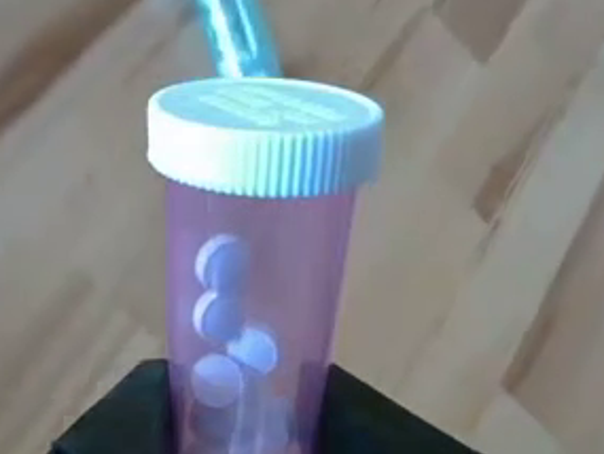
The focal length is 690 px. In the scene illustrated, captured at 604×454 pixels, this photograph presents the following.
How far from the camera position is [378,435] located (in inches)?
3.15

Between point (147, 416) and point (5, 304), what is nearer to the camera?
point (147, 416)

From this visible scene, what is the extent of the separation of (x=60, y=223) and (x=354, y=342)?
127 mm

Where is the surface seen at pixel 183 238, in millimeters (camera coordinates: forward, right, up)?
(85, -15, -1)

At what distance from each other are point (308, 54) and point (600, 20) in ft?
0.64

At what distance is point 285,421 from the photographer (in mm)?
90

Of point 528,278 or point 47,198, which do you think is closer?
point 47,198

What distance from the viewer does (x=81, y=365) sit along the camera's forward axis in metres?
0.22

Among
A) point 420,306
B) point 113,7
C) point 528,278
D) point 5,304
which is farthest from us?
point 528,278

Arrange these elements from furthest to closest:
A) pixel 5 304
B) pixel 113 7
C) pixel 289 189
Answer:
pixel 113 7 > pixel 5 304 > pixel 289 189

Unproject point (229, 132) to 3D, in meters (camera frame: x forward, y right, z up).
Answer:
(0.074, -0.008, 0.010)

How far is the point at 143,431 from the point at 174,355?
0.02 m

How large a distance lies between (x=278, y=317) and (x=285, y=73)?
219mm

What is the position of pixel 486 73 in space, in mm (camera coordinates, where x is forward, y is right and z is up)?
(353, 86, 73)

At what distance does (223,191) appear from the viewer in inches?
3.03

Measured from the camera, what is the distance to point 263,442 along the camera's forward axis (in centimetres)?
9.0

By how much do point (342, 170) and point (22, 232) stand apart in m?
0.17

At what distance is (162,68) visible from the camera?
0.26m

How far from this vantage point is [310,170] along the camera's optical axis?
76 mm

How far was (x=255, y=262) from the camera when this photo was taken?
8.1 cm

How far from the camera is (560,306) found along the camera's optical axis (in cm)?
34.7

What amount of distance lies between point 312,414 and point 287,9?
9.29 inches

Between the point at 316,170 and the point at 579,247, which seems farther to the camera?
the point at 579,247
